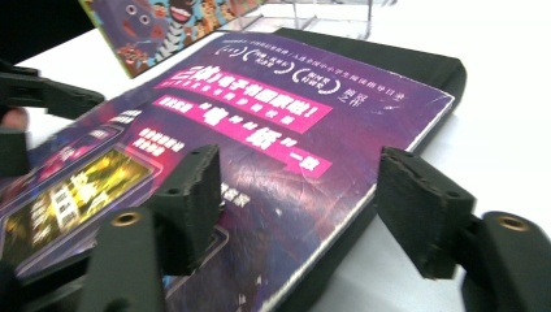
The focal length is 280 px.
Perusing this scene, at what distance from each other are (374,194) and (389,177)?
0.01 m

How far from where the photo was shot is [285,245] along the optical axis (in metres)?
0.09

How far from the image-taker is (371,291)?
0.12 m

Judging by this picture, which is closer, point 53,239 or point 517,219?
point 517,219

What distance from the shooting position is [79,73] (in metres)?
0.36

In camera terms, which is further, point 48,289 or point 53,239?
point 53,239

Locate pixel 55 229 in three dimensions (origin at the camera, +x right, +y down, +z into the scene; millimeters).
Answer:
(-84, 28, 107)

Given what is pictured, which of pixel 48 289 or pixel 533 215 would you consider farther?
pixel 533 215

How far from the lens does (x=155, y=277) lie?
0.154 feet

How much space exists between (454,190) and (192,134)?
11.7 cm

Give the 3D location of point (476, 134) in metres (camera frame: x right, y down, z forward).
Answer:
(0.125, -0.013, 0.173)

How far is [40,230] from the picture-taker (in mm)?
108

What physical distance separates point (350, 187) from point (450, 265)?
3.8 cm

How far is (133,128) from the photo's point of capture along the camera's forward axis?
16.3 cm

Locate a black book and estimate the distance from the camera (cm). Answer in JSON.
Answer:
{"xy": [416, 61], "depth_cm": 17.2}

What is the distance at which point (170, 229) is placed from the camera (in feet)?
0.22

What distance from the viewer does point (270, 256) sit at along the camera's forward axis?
0.299ft

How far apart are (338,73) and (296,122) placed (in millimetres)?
46
